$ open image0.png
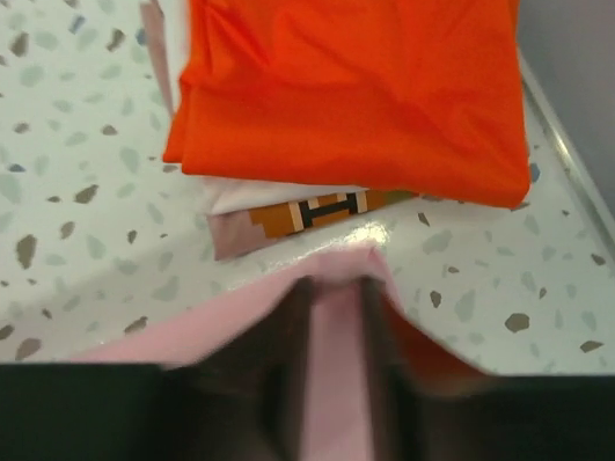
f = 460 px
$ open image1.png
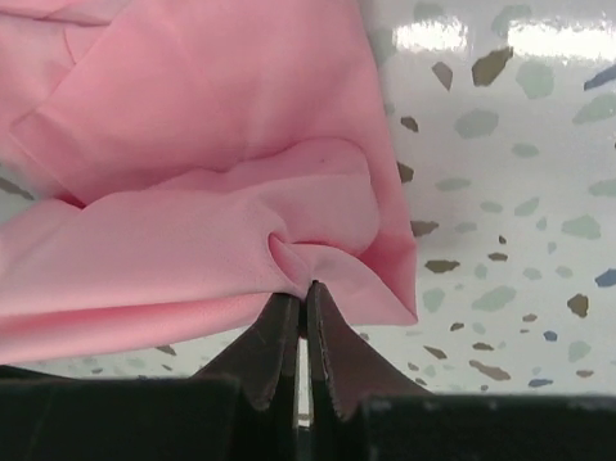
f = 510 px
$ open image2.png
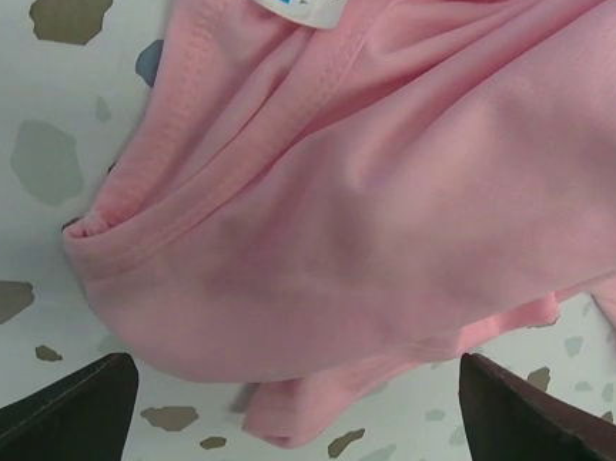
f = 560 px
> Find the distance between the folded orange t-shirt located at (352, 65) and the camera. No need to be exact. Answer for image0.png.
~30 cm
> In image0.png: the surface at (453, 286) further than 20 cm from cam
yes
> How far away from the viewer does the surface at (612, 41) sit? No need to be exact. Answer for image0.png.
~31 cm
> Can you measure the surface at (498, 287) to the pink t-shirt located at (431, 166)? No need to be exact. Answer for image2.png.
~5 cm
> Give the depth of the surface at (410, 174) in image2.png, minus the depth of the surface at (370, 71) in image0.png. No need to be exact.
-14 cm
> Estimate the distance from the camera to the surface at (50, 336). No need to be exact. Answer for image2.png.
~18 cm
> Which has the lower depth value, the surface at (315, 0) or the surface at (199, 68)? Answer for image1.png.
the surface at (315, 0)
